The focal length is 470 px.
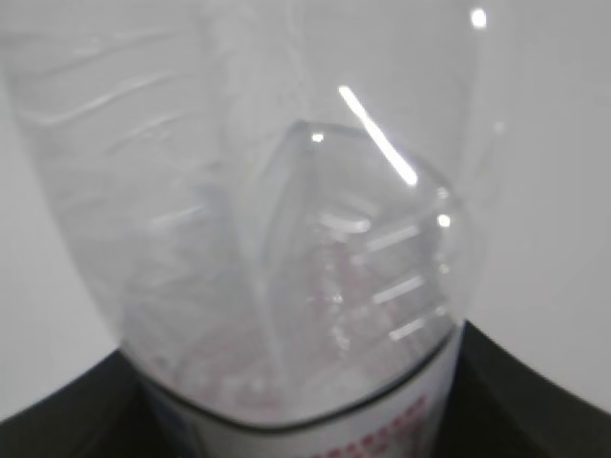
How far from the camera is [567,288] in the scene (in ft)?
1.07

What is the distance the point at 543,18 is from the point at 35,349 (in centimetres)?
44.8

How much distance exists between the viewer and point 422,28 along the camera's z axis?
372mm

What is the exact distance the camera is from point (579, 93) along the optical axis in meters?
0.35

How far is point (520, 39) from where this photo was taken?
0.37 metres

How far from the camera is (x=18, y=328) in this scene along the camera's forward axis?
0.31 m

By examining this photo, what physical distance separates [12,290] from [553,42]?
0.43 m

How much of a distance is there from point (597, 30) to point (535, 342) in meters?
0.24

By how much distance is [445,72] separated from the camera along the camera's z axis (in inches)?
14.42

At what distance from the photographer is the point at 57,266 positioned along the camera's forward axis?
36.5 cm

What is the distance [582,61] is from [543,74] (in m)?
0.03

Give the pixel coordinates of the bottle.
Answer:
(287, 268)

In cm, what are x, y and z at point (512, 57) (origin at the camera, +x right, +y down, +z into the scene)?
(15.7, -11.8, 36.2)

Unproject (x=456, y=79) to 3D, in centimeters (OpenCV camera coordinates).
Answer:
(11.5, -10.2, 36.5)

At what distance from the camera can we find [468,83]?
364 mm
